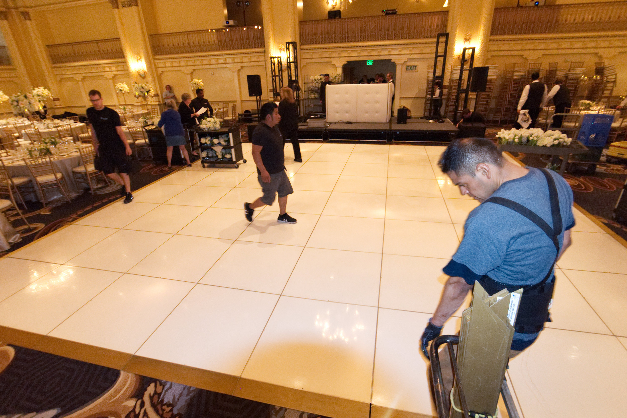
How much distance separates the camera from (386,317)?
7.34 ft

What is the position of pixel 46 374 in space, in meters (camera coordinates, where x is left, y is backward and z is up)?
(1.76, -1.94, -1.09)

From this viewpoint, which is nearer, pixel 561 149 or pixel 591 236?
pixel 591 236

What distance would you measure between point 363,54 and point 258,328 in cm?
1123

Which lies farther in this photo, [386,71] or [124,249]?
[386,71]

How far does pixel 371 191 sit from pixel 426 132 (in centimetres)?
347

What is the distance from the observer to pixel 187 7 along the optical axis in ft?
42.2

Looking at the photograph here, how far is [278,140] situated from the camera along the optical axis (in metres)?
3.28

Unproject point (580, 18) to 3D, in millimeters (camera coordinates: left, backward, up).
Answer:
(-8544, -9461, 6091)

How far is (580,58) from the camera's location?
979 centimetres

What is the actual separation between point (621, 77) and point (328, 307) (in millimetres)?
13399

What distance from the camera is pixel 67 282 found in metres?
2.79

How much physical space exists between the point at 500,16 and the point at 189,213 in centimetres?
1173

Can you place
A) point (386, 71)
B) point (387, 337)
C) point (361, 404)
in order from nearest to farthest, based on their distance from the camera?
point (361, 404)
point (387, 337)
point (386, 71)

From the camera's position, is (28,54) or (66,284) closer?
(66,284)

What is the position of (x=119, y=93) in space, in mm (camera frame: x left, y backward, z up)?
(9121, -13930, 5425)

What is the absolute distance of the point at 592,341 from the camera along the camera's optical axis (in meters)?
1.98

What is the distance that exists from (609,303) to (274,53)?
11.8 m

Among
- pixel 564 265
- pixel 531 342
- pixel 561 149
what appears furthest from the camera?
pixel 561 149

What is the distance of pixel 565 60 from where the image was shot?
32.3 feet

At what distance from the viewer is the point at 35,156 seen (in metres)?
4.49

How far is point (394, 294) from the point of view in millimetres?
2465

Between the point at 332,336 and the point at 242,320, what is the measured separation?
707 millimetres
